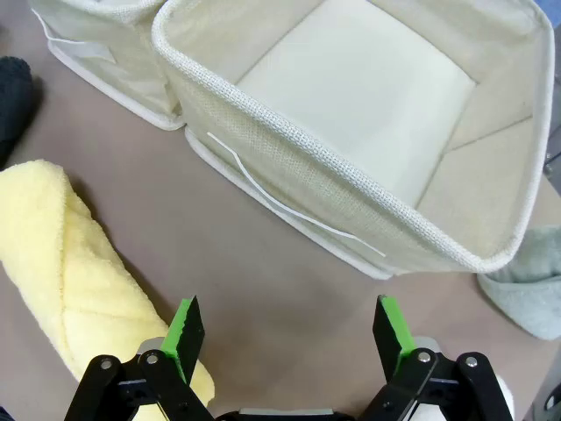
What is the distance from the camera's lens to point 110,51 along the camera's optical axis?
17.3 centimetres

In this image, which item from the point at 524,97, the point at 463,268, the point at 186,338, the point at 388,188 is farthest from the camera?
the point at 388,188

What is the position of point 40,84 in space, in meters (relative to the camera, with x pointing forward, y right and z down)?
(0.247, -0.257, -0.143)

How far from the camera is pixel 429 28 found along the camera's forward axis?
0.292m

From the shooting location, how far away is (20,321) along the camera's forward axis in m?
0.213

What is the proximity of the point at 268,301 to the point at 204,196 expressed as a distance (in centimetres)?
9.9

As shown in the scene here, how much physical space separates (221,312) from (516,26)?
0.387 m

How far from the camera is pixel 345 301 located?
0.841ft

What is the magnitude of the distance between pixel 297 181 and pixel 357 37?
0.769ft

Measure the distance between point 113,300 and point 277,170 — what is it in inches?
4.96

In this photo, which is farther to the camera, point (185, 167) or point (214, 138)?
point (185, 167)

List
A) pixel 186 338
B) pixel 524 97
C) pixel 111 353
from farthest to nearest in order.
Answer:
pixel 524 97 > pixel 111 353 > pixel 186 338

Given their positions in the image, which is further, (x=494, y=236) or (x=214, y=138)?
(x=214, y=138)

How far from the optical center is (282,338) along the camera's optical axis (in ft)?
0.804

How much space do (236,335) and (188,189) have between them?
0.124 metres

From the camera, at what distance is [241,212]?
0.840 ft

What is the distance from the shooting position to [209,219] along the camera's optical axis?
0.252m

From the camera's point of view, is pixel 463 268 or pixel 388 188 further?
pixel 388 188

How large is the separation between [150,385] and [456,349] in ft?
0.958

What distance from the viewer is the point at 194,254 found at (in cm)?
24.6

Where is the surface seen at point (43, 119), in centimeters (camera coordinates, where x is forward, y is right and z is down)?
(24.4, -23.8, -9.9)

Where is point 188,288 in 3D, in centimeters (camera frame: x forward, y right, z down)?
(24.1, -7.4, 5.5)

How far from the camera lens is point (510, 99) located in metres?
0.206
